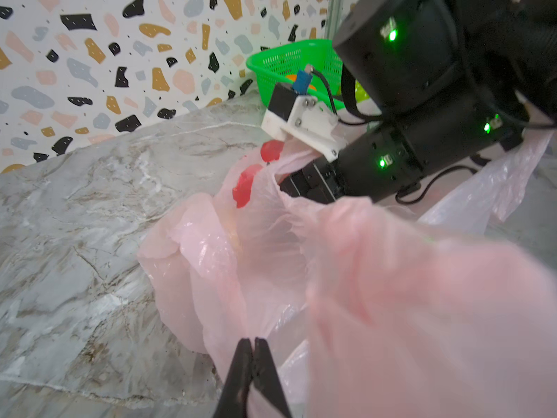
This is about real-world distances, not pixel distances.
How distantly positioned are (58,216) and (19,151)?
0.255 metres

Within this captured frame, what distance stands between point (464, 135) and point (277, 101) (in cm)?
13.8

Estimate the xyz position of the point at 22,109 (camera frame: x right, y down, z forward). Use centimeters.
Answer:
(-51.0, -18.5, 42.9)

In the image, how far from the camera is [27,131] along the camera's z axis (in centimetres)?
44.7

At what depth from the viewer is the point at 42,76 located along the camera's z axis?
42.8 centimetres

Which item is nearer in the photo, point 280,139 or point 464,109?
point 464,109

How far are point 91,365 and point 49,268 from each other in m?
0.154

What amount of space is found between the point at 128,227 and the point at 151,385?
0.212 m

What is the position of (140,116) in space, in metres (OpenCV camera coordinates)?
(-0.352, -0.219, 0.575)

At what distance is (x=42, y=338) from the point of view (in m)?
0.233

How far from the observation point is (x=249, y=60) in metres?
0.568

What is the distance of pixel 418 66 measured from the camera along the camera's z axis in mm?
135

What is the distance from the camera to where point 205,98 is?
66.0 centimetres

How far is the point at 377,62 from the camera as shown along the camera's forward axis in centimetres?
13.6

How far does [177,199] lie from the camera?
0.379 metres

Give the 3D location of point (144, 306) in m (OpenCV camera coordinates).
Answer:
(-0.160, 0.109, 0.263)

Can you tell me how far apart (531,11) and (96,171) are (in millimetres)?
553

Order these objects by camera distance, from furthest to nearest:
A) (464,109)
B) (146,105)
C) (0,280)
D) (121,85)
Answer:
1. (146,105)
2. (121,85)
3. (0,280)
4. (464,109)

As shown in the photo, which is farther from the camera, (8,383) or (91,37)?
(91,37)

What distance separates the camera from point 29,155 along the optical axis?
18.34 inches

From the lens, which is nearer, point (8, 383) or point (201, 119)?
point (8, 383)

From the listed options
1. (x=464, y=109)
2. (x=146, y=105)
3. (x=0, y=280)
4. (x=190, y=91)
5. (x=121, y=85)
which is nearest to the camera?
(x=464, y=109)
